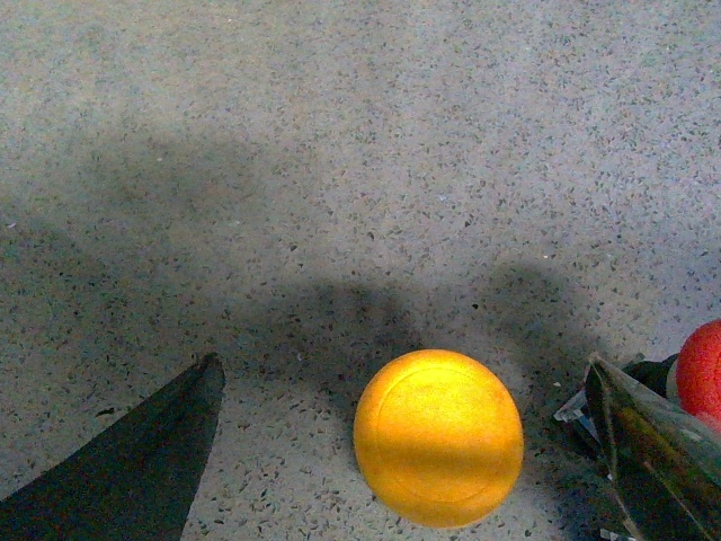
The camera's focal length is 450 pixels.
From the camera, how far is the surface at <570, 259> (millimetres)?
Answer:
198
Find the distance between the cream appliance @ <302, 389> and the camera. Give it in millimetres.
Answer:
No cream appliance in view.
